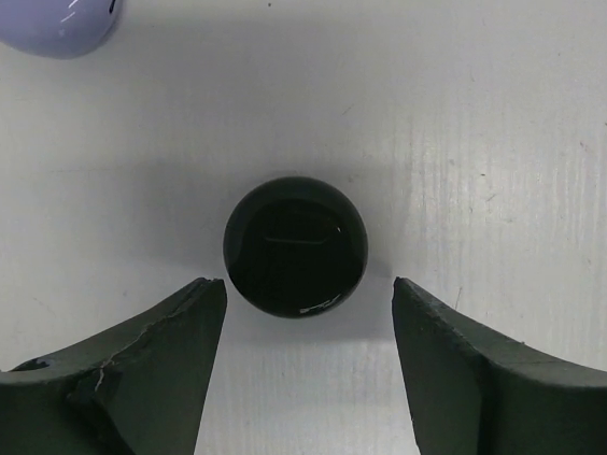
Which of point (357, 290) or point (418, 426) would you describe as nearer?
point (418, 426)

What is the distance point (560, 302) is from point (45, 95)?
0.669ft

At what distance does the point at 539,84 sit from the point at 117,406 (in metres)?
0.157

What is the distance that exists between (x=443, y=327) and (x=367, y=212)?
0.065 meters

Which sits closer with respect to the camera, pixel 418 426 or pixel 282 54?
pixel 418 426

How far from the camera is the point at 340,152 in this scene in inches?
5.92

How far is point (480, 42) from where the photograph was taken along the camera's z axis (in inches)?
5.61

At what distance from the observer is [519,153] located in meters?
0.149

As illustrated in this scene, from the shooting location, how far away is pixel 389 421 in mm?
169

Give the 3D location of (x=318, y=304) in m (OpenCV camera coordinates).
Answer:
(0.005, 0.026, 0.139)

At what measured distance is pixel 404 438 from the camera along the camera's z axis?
0.559 feet

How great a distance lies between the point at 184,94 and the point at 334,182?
0.200 feet

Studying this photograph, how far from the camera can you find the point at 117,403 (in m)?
0.073

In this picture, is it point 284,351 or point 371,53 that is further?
point 284,351

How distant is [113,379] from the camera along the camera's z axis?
71 millimetres

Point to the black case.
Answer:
(295,246)

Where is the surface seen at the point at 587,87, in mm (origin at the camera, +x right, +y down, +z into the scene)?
(97, -48, 144)

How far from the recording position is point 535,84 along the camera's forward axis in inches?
5.69
